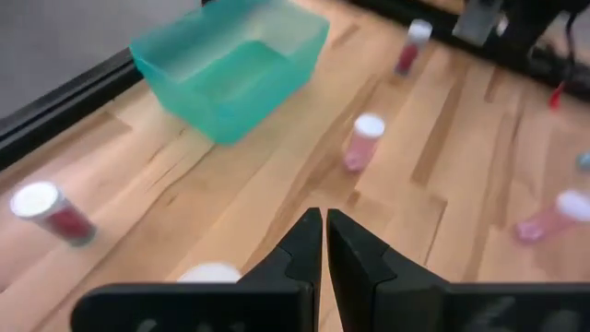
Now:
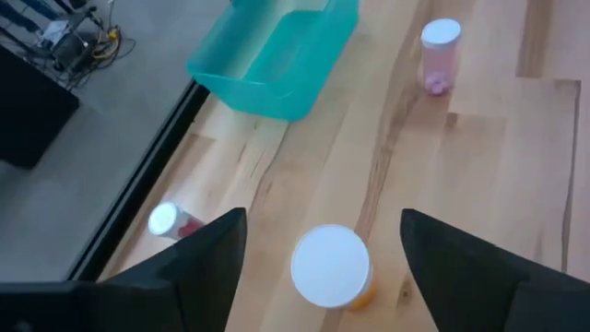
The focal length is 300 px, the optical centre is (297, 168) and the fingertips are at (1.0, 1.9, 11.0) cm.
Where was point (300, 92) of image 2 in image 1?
[236, 121]
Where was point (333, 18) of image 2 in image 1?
[292, 69]
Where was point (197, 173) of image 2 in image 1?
[96, 157]
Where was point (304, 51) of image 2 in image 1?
[255, 88]
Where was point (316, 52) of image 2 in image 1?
[265, 93]
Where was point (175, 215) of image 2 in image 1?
[52, 201]
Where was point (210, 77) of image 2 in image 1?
[149, 68]
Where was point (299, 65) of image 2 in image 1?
[245, 99]
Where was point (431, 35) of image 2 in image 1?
[363, 126]
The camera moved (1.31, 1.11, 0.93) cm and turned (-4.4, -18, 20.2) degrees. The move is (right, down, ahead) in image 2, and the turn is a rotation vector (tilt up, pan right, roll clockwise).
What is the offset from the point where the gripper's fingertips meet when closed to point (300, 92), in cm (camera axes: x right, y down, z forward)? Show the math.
Same point in image 1: (236, 121)
Lens distortion: small
Without the rotation = (236, 121) rotated by (4.4, 18, -20.2) degrees = (313, 106)
Disparity in y = 106 - 92 = 14 px
Pixels from centre = 106 - 168 = -62 px
Depth = (focal length × move down - pixels from centre × move ahead) / disparity = (300 × 1.11 - (-62) × 0.93) / 14 = (333 - (-57.66)) / 14 = 390.66 / 14 = 27.9 cm
Right of the camera = (x - centre x) × depth / focal length = (300 - 297) × 27.9 / 300 = 0.3 cm
Down from the camera = (y - centre y) × depth / focal length = (92 - 168) × 27.9 / 300 = -7.1 cm
From the fingertips = (right, down, depth) - fingertips = (0.3, -7.1, 27.9) - (1.0, 1.9, 11.0) = (-0.7, -9.0, 16.9) cm
Between the fingers? no
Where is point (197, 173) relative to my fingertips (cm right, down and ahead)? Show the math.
Same point in image 1: (96, 157)
Lens distortion: small, but the shift is too small to rely on once the turn is undone
Depth ≈ 31.7 cm
Right of the camera = (x - centre x) × depth / focal length = (197 - 297) × 31.7 / 300 = -10.6 cm
Down from the camera = (y - centre y) × depth / focal length = (173 - 168) × 31.7 / 300 = 0.5 cm
From the fingertips = (right, down, depth) - fingertips = (-10.6, 0.5, 31.7) - (1.0, 1.9, 11.0) = (-11.6, -1.4, 20.7) cm
Between the fingers? no
